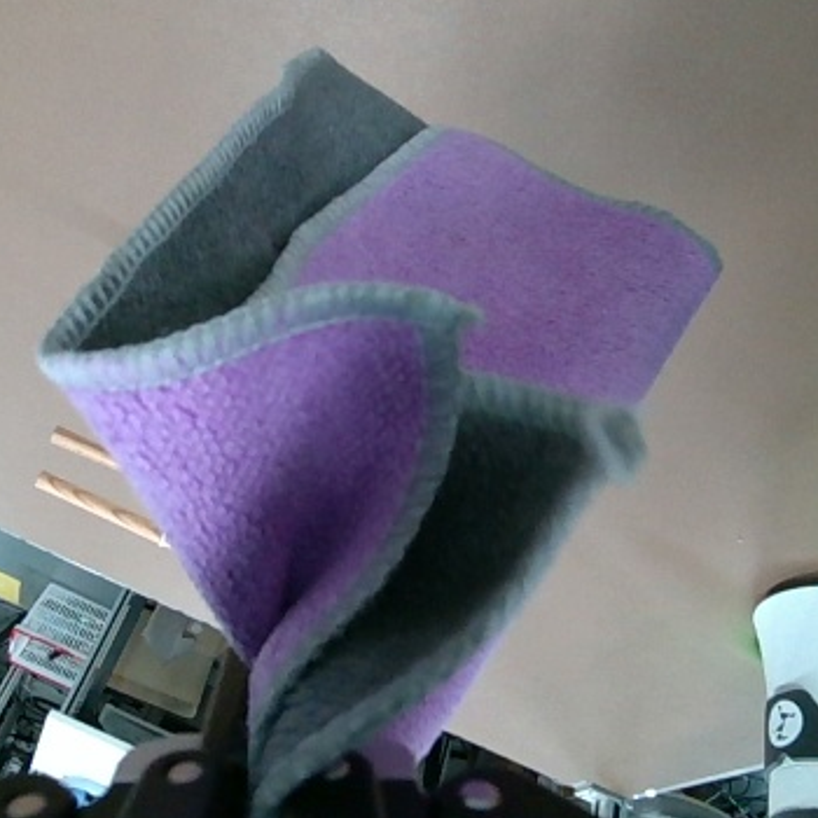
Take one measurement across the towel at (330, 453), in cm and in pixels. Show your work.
True size ~ 7.9 cm
Edges: (92, 281), (525, 595)
Size in pixels = sqrt((525 - 92)**2 + (595 - 281)**2) = 535 px
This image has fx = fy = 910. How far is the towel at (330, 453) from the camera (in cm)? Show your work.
Depth = focal length * true size / size in pixels = 910 * 7.9 / 535 = 13.4 cm
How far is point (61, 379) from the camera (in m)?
0.129
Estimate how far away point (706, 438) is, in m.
0.683
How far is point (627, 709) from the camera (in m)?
1.089
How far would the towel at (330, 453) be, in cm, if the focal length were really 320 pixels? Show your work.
Depth = focal length * true size / size in pixels = 320 * 7.9 / 535 = 4.7 cm
